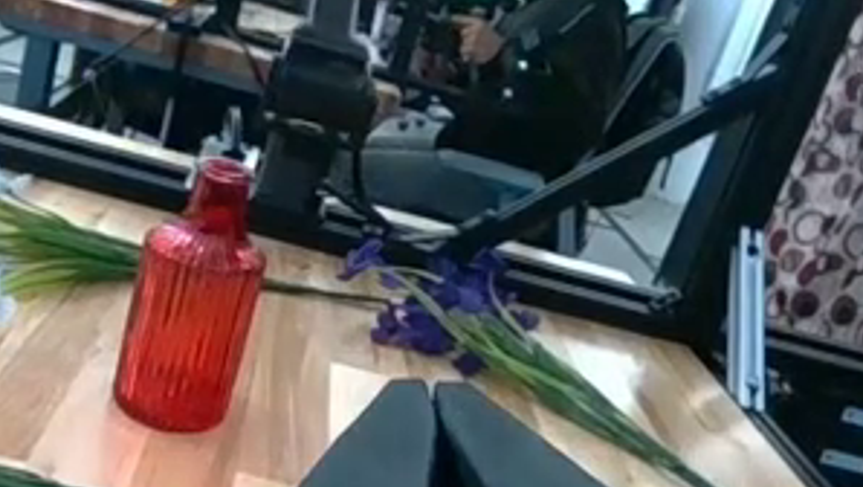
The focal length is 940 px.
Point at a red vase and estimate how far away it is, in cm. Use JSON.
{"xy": [204, 262], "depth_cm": 43.5}
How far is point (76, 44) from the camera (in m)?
1.74
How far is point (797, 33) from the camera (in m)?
0.71
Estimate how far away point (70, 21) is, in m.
1.70
